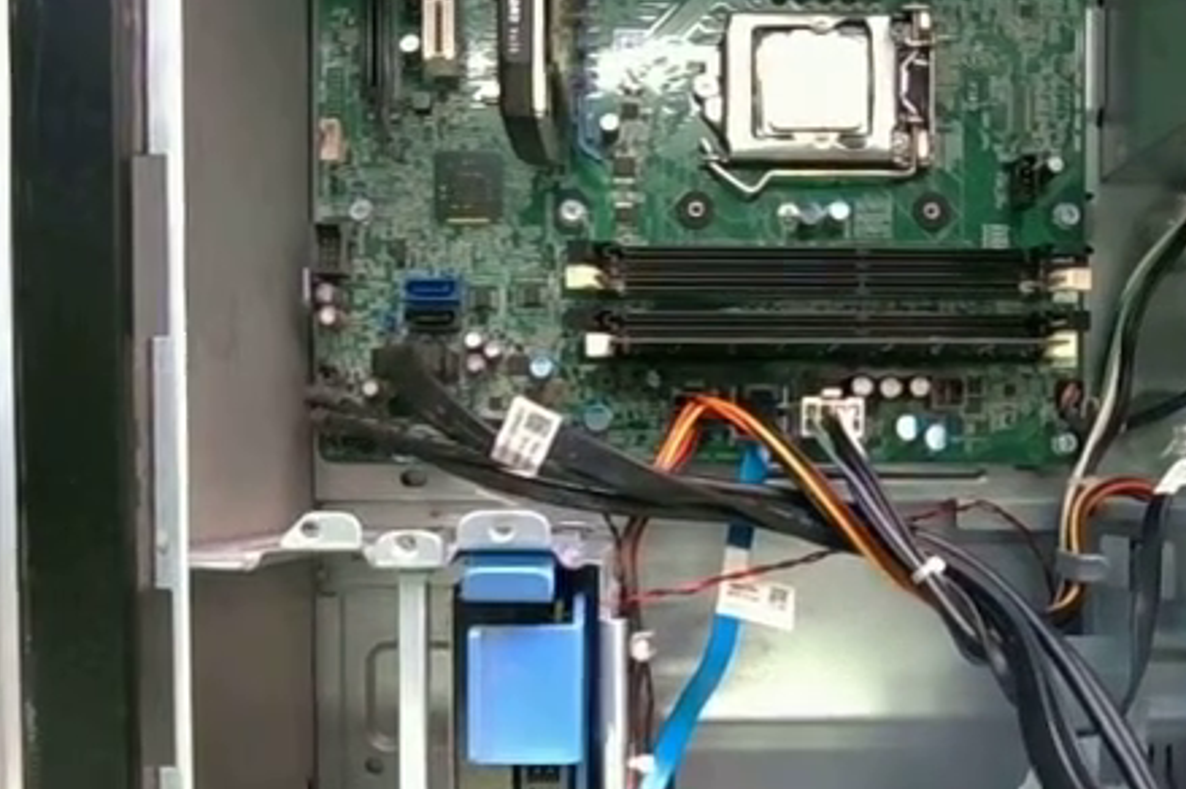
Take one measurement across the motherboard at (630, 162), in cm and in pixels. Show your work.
Real size ≈ 24.2 cm
Edges: (317, 162), (1084, 162)
Size in pixels = 1084 - 317 = 767 px
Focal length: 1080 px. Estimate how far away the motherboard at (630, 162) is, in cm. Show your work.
Distance = focal length × real size / size in pixels = 1080 × 24.2 / 767 = 34.1 cm
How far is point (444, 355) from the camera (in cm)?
31.4
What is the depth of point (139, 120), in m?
0.185
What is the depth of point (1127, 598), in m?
0.303
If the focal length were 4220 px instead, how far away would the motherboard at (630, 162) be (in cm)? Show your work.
Distance = focal length × real size / size in pixels = 4220 × 24.2 / 767 = 133.1 cm
